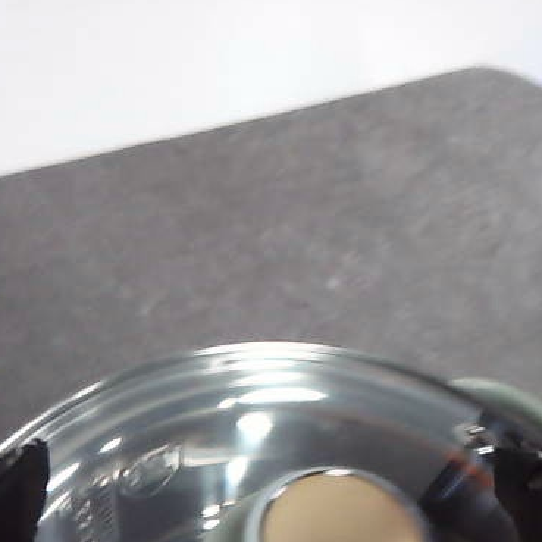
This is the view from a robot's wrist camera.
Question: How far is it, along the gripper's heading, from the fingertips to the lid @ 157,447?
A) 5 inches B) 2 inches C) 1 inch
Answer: A

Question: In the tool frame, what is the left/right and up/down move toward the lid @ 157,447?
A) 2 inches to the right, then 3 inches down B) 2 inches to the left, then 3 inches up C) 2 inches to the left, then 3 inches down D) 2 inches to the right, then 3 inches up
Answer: C

